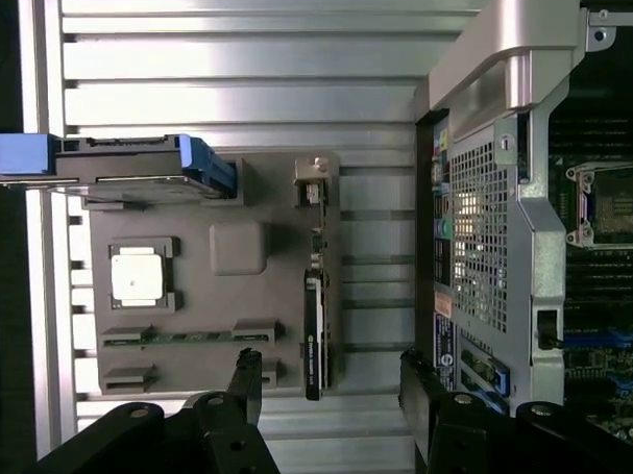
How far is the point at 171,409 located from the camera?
0.368 m

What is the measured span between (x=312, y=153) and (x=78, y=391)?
0.982 ft

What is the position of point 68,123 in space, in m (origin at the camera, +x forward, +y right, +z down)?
(0.358, -0.219, -0.100)

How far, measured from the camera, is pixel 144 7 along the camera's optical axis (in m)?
0.357

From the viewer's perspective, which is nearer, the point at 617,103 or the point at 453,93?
the point at 453,93

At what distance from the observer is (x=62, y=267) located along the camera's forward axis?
0.359m

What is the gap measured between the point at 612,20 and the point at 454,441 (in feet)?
0.723

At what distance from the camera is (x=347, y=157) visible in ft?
1.199

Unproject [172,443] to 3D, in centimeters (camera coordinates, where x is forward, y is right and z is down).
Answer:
(9.3, -3.3, 4.8)

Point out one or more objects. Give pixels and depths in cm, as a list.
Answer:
- gpu (315,323): 28.7 cm
- tray (278,298): 36.3 cm

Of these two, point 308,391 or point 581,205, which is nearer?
point 308,391

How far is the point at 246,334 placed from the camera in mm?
339

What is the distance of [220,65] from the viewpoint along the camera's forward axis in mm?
360

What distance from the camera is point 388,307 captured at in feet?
1.216

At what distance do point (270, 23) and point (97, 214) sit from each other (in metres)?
0.225

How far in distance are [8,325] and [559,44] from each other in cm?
150.9

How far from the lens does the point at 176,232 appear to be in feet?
1.167

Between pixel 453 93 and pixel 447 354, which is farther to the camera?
pixel 447 354
